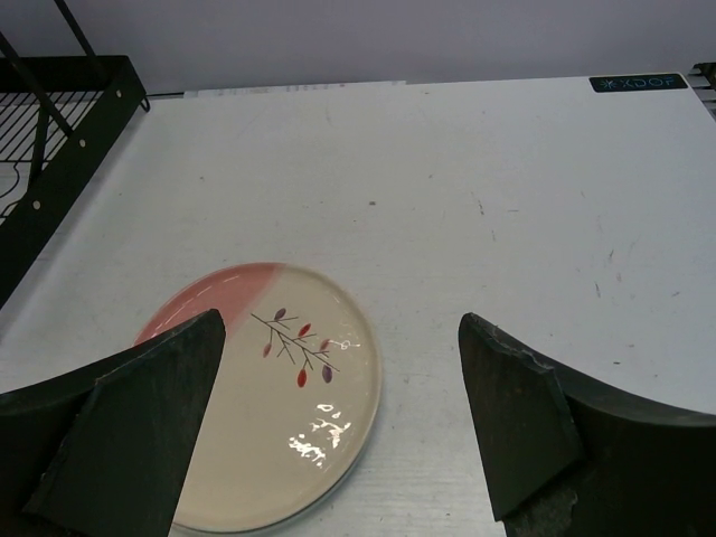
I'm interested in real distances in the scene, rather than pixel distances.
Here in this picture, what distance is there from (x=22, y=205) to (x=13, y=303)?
0.328ft

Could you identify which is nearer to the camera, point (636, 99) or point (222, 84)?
point (636, 99)

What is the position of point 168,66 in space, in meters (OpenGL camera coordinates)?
(-0.274, 0.300, -0.625)

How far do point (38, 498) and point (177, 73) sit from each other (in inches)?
27.12

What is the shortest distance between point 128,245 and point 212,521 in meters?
0.302

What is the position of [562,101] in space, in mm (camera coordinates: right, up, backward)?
(253, 216, -540)

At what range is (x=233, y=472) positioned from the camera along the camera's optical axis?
1.001 ft

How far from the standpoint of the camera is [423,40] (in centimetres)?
57.0

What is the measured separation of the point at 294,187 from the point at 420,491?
1.091ft

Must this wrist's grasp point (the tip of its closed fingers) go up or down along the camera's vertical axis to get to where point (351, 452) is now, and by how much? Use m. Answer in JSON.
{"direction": "down", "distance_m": 0.107}

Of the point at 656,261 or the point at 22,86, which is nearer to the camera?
the point at 656,261

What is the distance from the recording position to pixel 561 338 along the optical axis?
0.360 m

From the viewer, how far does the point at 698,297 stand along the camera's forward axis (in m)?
0.370

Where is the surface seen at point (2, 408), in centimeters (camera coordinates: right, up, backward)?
(-5.6, -2.1, -6.8)

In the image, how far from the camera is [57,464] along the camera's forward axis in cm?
6.8

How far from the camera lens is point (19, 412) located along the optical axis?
0.212 feet

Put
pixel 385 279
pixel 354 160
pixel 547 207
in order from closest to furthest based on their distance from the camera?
1. pixel 385 279
2. pixel 547 207
3. pixel 354 160

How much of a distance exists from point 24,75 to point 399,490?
0.509m

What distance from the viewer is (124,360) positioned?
0.098m

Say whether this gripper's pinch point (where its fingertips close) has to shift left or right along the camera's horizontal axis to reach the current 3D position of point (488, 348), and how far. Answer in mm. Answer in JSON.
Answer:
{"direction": "right", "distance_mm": 41}

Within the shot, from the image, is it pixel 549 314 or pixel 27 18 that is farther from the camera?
pixel 27 18

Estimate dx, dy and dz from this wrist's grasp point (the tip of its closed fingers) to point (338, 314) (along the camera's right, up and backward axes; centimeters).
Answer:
(-1.0, -1.7, -21.6)

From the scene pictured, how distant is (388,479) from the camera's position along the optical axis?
31.1cm

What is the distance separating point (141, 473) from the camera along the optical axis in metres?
0.095

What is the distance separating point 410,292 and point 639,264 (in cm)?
21.0

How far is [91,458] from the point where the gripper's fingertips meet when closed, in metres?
0.085

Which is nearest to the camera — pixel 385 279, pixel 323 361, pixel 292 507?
pixel 292 507
